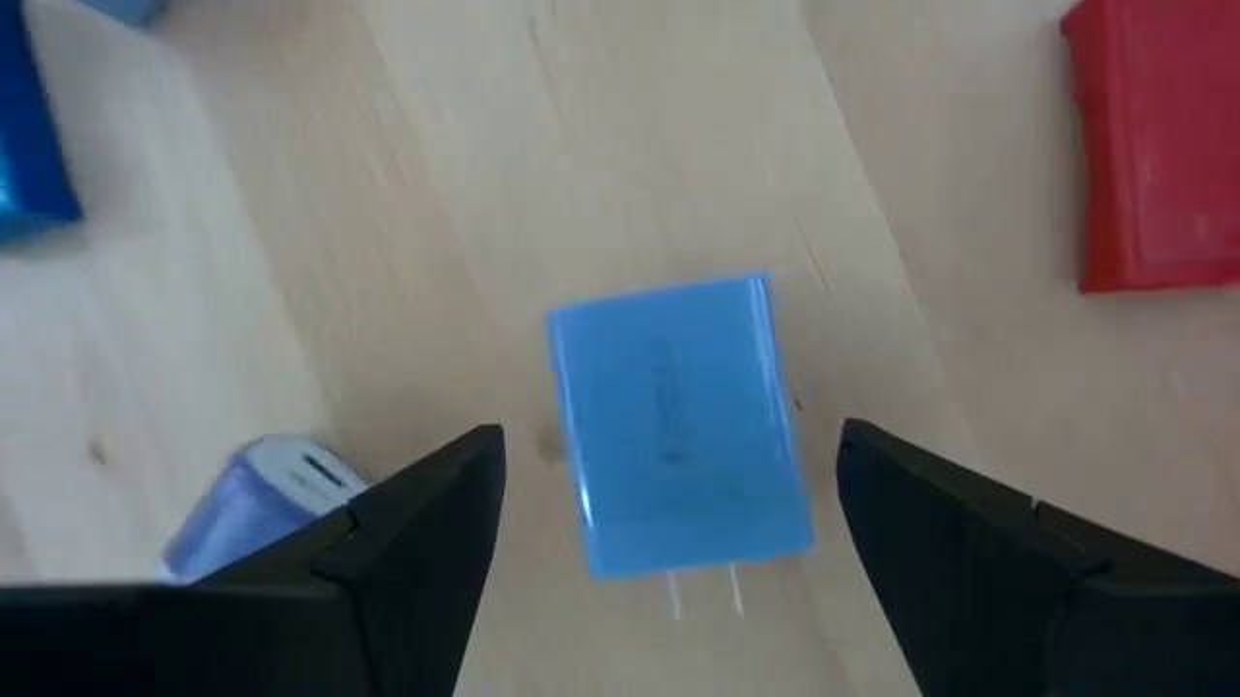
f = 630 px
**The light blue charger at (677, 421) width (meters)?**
0.041 m.

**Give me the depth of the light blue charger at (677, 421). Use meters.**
0.114 m.

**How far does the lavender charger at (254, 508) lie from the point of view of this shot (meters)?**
0.124 m.

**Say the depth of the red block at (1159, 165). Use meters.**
0.119 m.

